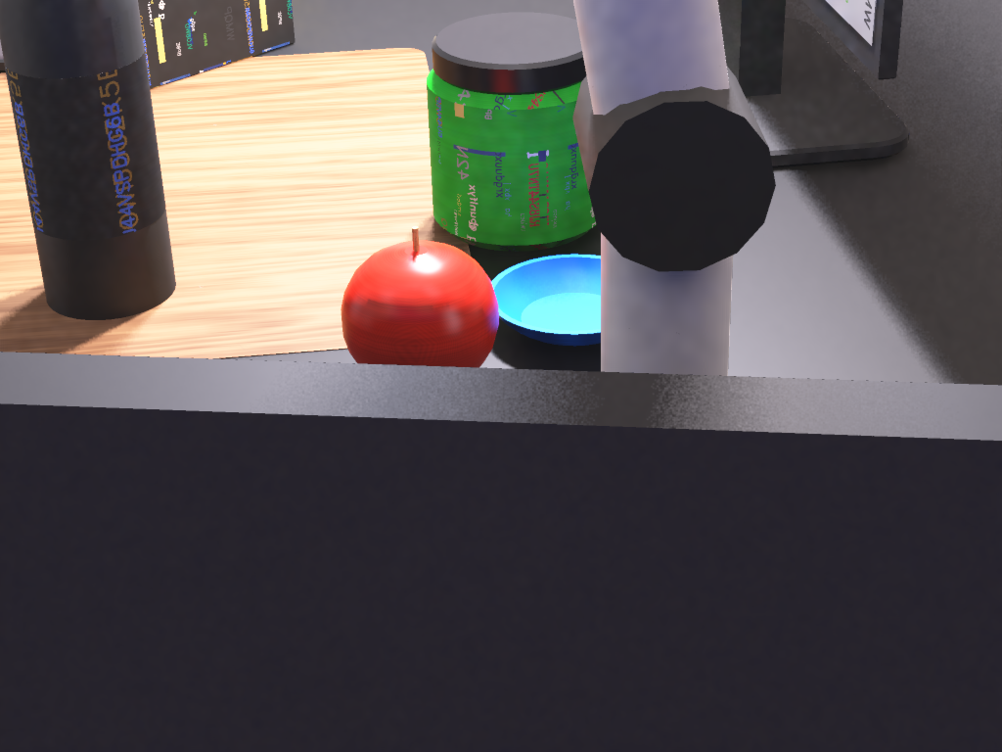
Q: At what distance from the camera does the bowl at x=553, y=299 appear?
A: 31 in
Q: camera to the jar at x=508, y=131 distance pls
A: 31 in
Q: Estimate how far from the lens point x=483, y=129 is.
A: 32 in
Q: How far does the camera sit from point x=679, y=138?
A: 21 in
